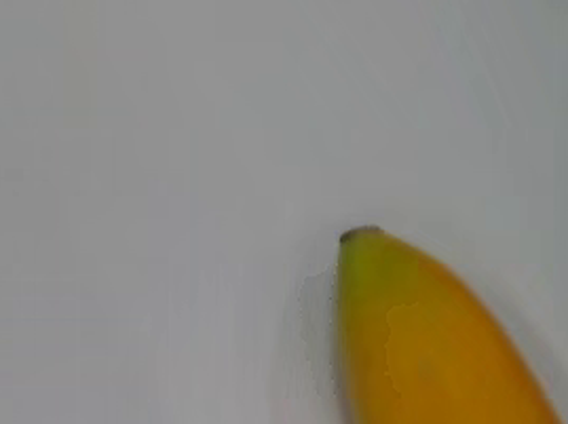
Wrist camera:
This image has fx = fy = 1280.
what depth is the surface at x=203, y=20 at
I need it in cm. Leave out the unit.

30.7

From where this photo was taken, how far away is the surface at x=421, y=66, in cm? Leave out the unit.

29.9

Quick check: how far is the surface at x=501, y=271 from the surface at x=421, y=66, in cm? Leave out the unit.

5.4

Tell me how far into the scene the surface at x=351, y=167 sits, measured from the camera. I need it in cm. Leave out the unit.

28.8

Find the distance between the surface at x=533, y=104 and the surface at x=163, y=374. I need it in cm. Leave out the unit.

10.3

